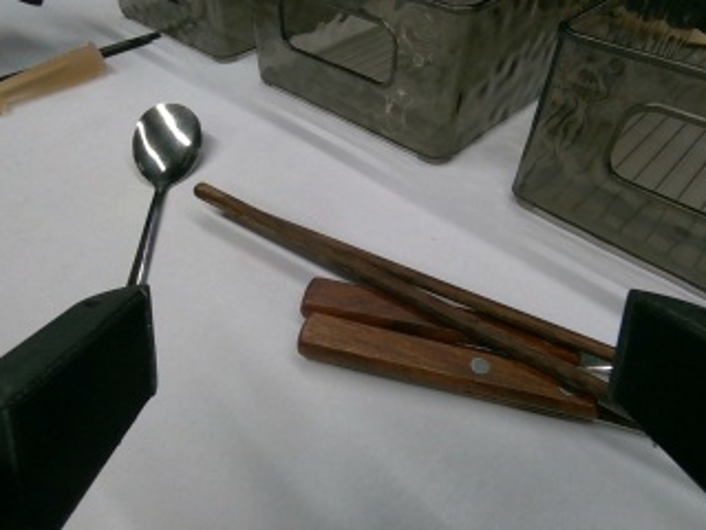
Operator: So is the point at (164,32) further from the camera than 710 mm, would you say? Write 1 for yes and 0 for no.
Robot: 0
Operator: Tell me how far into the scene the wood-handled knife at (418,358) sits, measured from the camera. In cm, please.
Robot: 15.9 cm, roughly.
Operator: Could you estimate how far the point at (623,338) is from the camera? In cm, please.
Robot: I'd say 9.0 cm.
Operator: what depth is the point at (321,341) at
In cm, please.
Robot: The depth is 16.3 cm.
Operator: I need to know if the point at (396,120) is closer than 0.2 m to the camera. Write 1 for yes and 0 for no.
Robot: 0
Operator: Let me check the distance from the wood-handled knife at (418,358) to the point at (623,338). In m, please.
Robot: ~0.077 m
